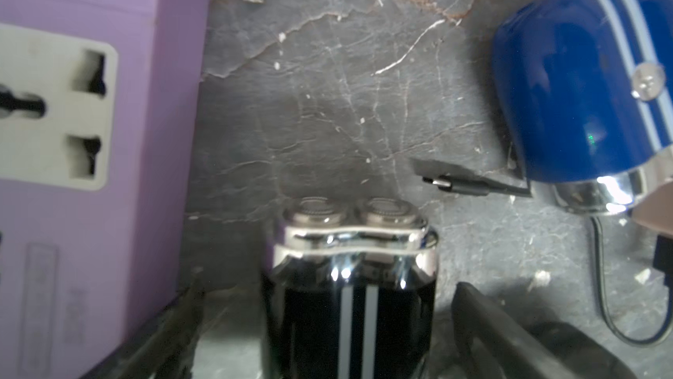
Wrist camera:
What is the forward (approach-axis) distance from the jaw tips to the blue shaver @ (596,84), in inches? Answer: 0.6 in
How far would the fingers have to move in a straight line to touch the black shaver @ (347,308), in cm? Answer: 2.7 cm
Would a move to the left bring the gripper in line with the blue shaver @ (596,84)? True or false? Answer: false
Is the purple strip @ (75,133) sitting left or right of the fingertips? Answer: left
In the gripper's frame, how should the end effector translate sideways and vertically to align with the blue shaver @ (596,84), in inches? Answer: right by 3.1 in / up by 2.8 in
